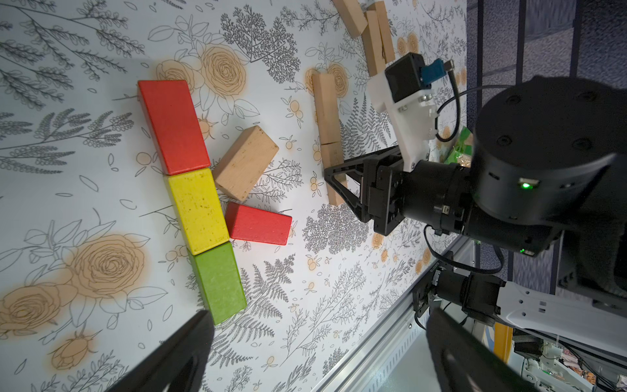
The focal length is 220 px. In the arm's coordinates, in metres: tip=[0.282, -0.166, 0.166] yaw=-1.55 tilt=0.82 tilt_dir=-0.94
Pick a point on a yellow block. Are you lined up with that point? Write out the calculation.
Yellow block: pixel (190, 187)
Going straight down, the gripper lands at: (224, 255)
Offset right in the picture ≈ -0.025 m
Offset up in the picture ≈ 0.055 m
Picture right, in the arm's axes = (cos(yaw), sin(yaw)) = (cos(-1.55), sin(-1.55)) = (0.021, -1.000)
Picture up, in the arm's axes = (-sin(yaw), cos(yaw)) = (1.000, 0.021)
Move = offset right × picture right + offset up × picture up = -0.025 × (0.021, -1.000) + 0.055 × (1.000, 0.021) = (0.054, 0.026) m
Goal = tip + move = (0.282, -0.166) + (0.054, 0.026) = (0.336, -0.140) m
Length of the move = √(0.054² + 0.026²) = 0.060 m
Lined up (within 0.02 m)? 0.060 ≥ 0.02, so no
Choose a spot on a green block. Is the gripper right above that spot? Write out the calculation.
Green block: pixel (214, 264)
Going straight down, the gripper lands at: (224, 255)
Offset right in the picture ≈ -0.008 m
Offset up in the picture ≈ -0.005 m
Picture right, in the arm's axes = (cos(yaw), sin(yaw)) = (cos(-1.55), sin(-1.55)) = (0.021, -1.000)
Picture up, in the arm's axes = (-sin(yaw), cos(yaw)) = (1.000, 0.021)
Move = offset right × picture right + offset up × picture up = -0.008 × (0.021, -1.000) + (-0.005) × (1.000, 0.021) = (-0.005, 0.008) m
Goal = tip + move = (0.282, -0.166) + (-0.005, 0.008) = (0.277, -0.158) m
Length of the move = √((-0.005)² + 0.008²) = 0.009 m
Lined up (within 0.02 m)? 0.009 < 0.02, so yes
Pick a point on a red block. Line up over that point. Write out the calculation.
Red block: pixel (164, 95)
Going straight down, the gripper lands at: (224, 255)
Offset right in the picture ≈ -0.040 m
Offset up in the picture ≈ 0.113 m
Picture right, in the arm's axes = (cos(yaw), sin(yaw)) = (cos(-1.55), sin(-1.55)) = (0.021, -1.000)
Picture up, in the arm's axes = (-sin(yaw), cos(yaw)) = (1.000, 0.021)
Move = offset right × picture right + offset up × picture up = -0.040 × (0.021, -1.000) + 0.113 × (1.000, 0.021) = (0.112, 0.042) m
Goal = tip + move = (0.282, -0.166) + (0.112, 0.042) = (0.394, -0.124) m
Length of the move = √(0.112² + 0.042²) = 0.120 m
Lined up to begin with (within 0.02 m)? 0.120 ≥ 0.02, so no
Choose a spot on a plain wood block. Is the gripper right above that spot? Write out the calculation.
Plain wood block: pixel (238, 170)
Going straight down, the gripper lands at: (224, 255)
Offset right in the picture ≈ 0.011 m
Offset up in the picture ≈ 0.067 m
Picture right, in the arm's axes = (cos(yaw), sin(yaw)) = (cos(-1.55), sin(-1.55)) = (0.021, -1.000)
Picture up, in the arm's axes = (-sin(yaw), cos(yaw)) = (1.000, 0.021)
Move = offset right × picture right + offset up × picture up = 0.011 × (0.021, -1.000) + 0.067 × (1.000, 0.021) = (0.067, -0.010) m
Goal = tip + move = (0.282, -0.166) + (0.067, -0.010) = (0.349, -0.176) m
Length of the move = √(0.067² + (-0.010)²) = 0.068 m
Lined up (within 0.02 m)? 0.068 ≥ 0.02, so no
